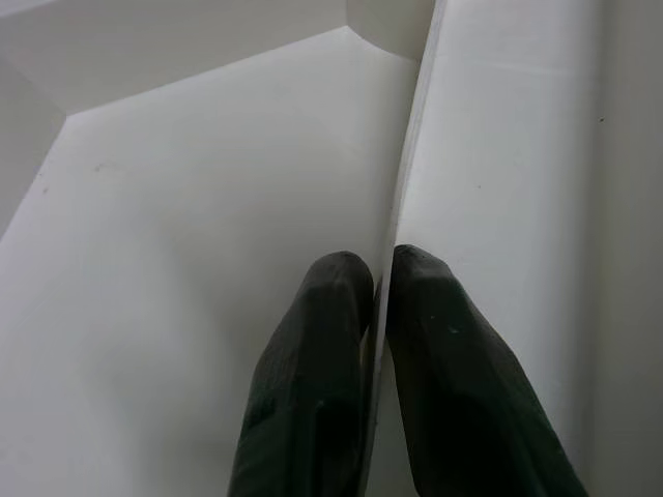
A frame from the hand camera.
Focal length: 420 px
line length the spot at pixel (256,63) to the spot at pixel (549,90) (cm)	11.3
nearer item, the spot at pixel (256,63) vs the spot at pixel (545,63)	spot at pixel (545,63)
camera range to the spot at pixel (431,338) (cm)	6.4
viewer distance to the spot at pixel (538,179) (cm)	11.8
